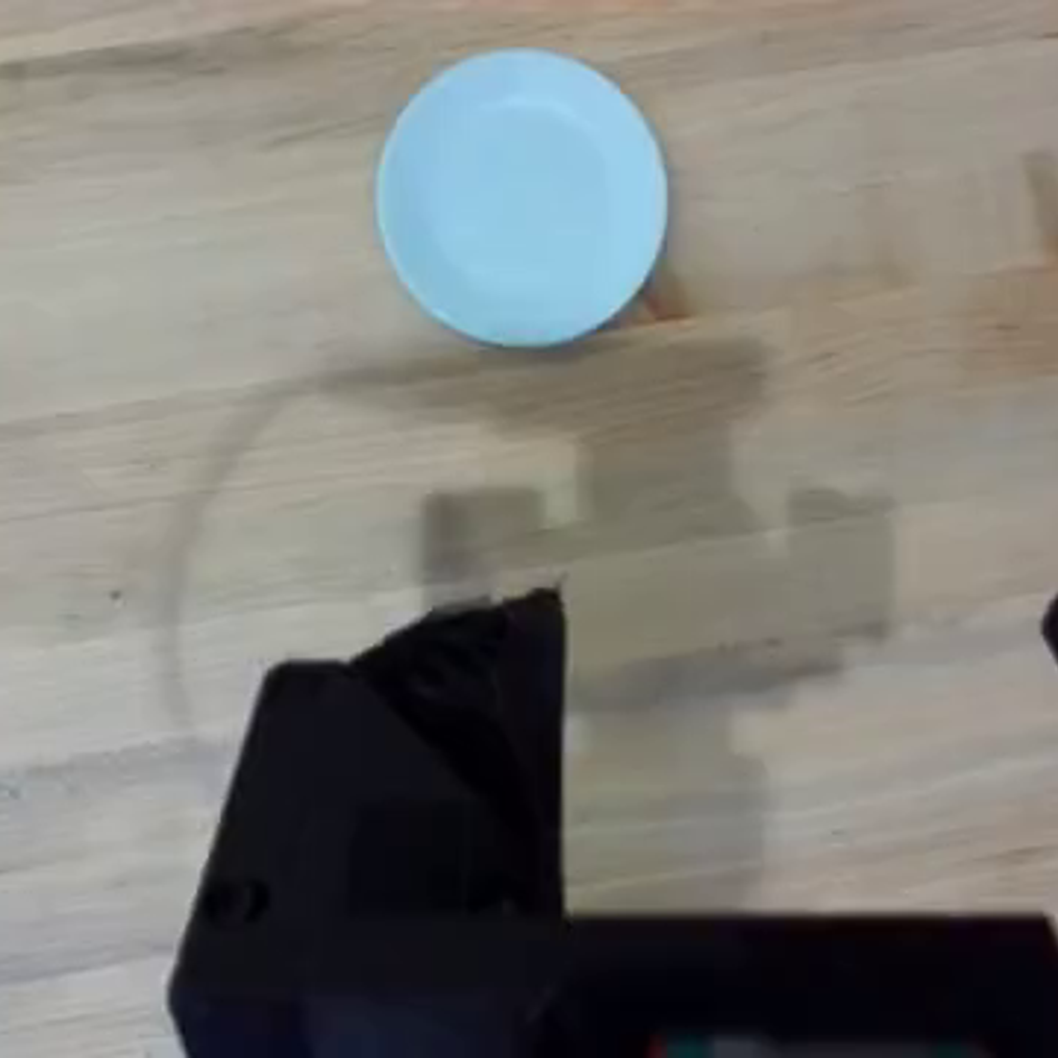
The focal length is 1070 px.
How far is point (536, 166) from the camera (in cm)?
42.5
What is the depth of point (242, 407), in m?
0.433
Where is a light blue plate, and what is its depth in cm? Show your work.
Position in the image: (524, 195)
Edge pixels: (377, 198), (665, 198)
Size in the image = 665 - 377 = 288 px
Physical size ≈ 11.4 cm
Depth = focal length × physical size / size in the image = 1070 × 11.4 / 288 = 42.4 cm
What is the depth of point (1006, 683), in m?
0.460
